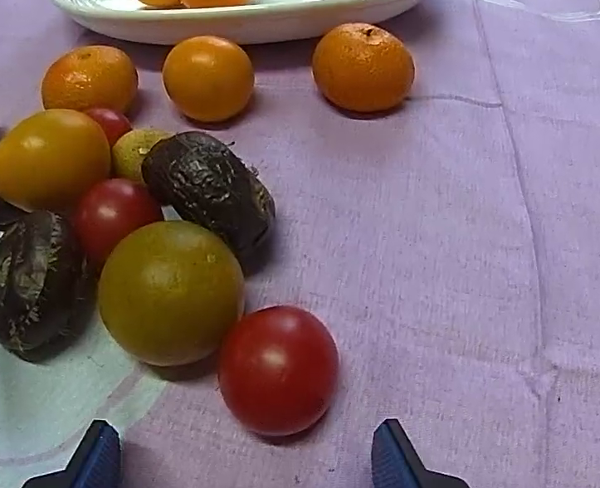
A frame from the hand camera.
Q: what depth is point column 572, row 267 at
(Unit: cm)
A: 15.8 cm
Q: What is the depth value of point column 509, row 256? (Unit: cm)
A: 16.1 cm
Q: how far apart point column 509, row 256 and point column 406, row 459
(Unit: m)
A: 0.090 m
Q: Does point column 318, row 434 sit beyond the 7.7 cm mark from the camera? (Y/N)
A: Y
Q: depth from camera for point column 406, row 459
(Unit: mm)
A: 95 mm
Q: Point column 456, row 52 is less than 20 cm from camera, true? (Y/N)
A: N
